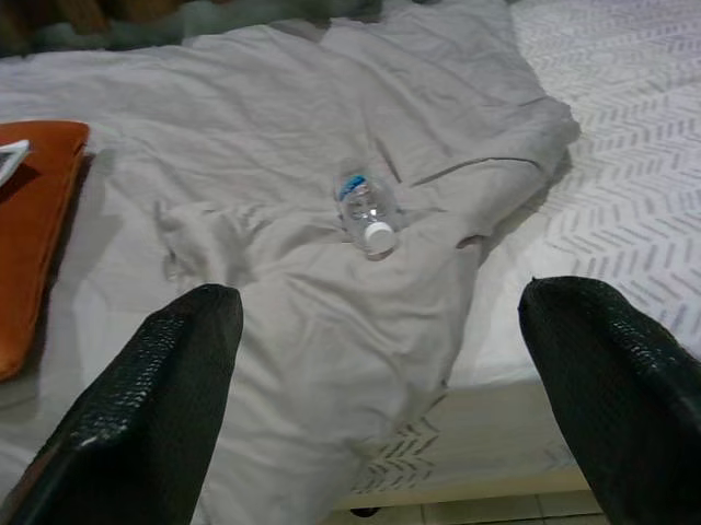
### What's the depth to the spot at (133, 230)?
About 600 mm.

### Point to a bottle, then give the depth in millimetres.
(364, 208), 487 mm

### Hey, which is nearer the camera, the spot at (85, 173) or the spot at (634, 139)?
the spot at (634, 139)

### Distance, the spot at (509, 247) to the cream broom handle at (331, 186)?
I don't see a cream broom handle.

